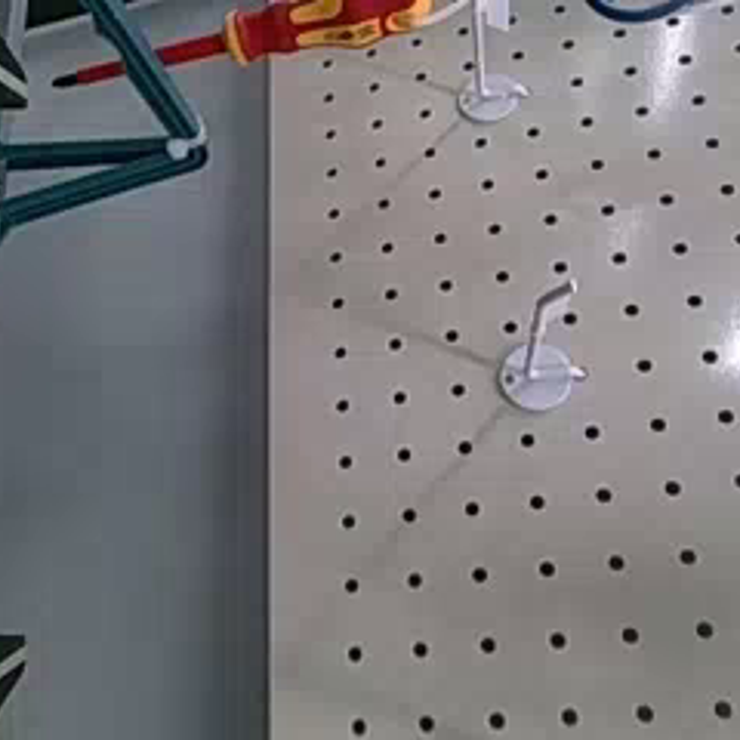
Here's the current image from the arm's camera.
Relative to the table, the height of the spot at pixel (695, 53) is 3 centimetres.
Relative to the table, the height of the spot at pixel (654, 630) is 3 centimetres.
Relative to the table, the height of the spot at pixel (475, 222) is 3 centimetres.
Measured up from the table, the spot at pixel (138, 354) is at 0 centimetres.
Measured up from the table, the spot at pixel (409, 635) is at 4 centimetres.
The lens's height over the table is 34 centimetres.
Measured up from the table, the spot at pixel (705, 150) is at 3 centimetres.
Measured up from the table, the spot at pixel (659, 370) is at 3 centimetres.
